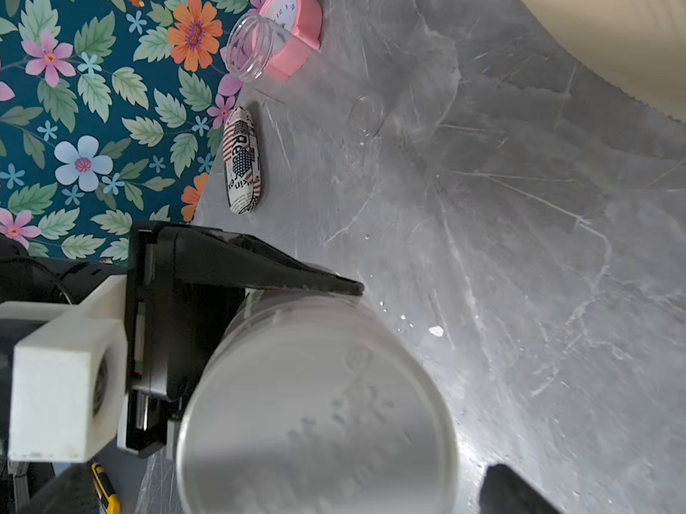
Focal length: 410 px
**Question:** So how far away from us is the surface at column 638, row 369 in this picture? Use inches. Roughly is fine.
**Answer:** 12

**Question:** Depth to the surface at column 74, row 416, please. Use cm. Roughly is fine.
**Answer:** 10

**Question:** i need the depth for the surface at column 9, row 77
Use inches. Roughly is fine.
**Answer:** 20

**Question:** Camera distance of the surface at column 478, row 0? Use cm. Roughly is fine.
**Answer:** 42

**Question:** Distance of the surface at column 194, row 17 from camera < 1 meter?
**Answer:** yes

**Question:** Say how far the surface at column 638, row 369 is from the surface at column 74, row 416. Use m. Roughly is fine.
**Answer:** 0.33

